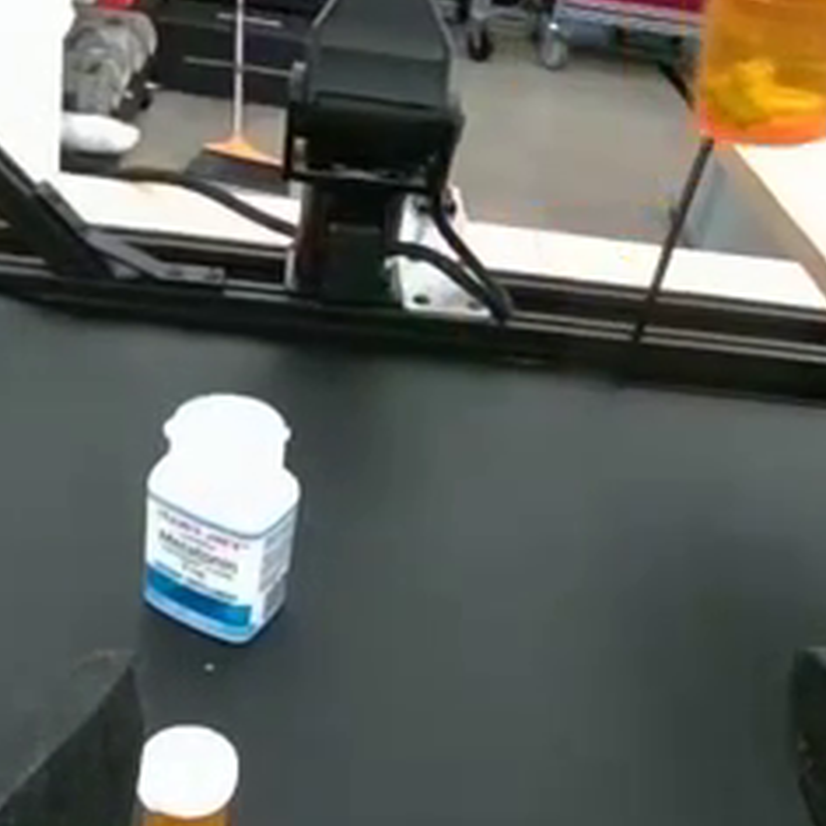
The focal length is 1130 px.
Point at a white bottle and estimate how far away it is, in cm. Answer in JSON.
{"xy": [218, 519], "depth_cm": 39.5}
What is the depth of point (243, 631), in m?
0.423
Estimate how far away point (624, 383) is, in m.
0.632
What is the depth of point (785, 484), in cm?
57.4
